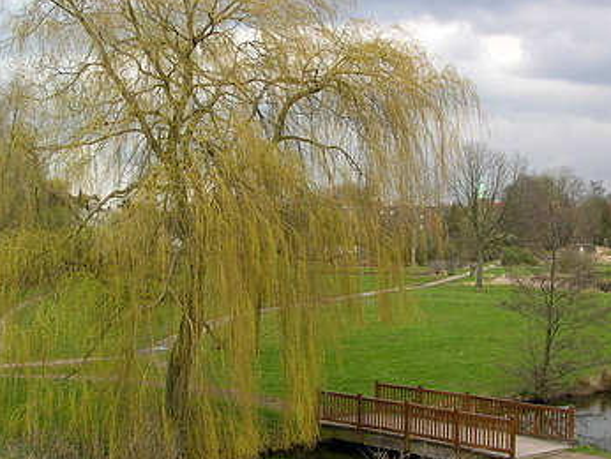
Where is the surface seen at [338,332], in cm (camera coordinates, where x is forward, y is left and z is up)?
(1651, -72, -230)

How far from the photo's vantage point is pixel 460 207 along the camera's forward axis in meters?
55.7

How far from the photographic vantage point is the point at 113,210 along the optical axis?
604 inches

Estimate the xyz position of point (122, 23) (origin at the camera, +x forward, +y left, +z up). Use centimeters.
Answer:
(1629, 389, 436)

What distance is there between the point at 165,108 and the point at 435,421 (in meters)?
9.51

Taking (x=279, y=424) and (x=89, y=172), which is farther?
(x=279, y=424)

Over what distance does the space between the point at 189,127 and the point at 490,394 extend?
48.5ft

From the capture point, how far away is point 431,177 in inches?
659

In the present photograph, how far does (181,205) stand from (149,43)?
363 centimetres

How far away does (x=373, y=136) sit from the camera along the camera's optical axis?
16.4 m

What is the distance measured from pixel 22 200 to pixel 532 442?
12397mm

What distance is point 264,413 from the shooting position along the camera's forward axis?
19903 millimetres

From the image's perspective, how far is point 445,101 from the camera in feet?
56.1

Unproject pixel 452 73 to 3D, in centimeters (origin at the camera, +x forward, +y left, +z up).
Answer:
(1744, -338, 356)

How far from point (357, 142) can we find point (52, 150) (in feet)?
21.0

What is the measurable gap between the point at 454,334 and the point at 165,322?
861 inches

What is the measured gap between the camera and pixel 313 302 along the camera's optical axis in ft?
52.8

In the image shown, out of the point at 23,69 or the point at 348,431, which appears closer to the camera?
the point at 23,69

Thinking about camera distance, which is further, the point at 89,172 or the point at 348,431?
the point at 348,431

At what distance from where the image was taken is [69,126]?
15.7 meters

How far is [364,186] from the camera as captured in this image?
53.8 feet
